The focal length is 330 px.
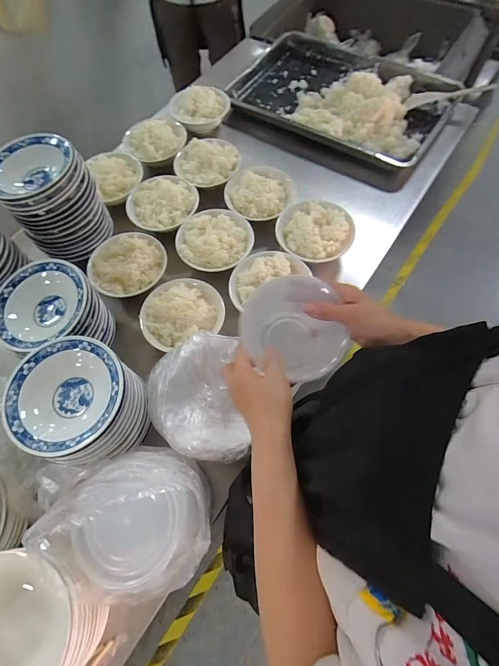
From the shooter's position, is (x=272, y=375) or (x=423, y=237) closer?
(x=272, y=375)

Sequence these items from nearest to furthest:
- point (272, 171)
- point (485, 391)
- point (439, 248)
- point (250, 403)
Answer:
point (485, 391) < point (250, 403) < point (272, 171) < point (439, 248)

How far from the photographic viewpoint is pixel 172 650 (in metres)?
1.121

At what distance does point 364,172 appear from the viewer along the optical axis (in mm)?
907

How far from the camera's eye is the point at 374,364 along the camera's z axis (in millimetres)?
355

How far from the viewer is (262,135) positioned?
3.267 ft

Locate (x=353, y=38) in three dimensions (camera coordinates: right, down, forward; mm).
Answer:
(443, -1266, 1490)

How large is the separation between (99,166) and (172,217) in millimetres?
256

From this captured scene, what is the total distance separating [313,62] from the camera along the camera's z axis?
113.7 centimetres

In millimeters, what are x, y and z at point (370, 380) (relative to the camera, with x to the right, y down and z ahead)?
(122, 49, 342)

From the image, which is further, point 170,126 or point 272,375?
point 170,126

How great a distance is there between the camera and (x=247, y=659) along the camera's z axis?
112.6 cm

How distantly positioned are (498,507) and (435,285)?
1.920 metres

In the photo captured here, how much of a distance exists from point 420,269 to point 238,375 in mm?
1757

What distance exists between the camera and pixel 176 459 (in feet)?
1.446

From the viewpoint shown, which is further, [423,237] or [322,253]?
[423,237]

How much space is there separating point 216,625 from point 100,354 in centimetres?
123.3

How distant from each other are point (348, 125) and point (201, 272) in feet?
2.056

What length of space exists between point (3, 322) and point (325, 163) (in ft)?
2.815

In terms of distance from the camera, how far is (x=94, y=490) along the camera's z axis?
1.271 ft

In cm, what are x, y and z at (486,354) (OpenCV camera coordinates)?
(18.2, 1.7, 26.4)

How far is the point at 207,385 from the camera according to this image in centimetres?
54.8

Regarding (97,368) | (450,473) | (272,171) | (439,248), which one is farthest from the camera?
(439,248)
